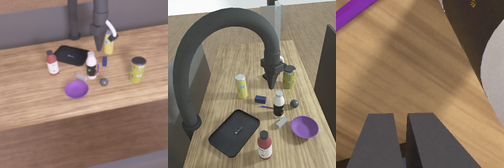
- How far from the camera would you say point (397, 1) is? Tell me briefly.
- Close to 22.1 centimetres.
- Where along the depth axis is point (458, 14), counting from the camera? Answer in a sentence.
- It's 17.7 centimetres away.
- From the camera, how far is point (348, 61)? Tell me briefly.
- Approximately 23.4 centimetres.
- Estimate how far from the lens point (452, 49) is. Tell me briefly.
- Somewhere near 23.9 centimetres.
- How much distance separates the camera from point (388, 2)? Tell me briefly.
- Roughly 22.1 centimetres.
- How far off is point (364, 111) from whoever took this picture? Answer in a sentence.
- The camera is 25.0 centimetres from point (364, 111).
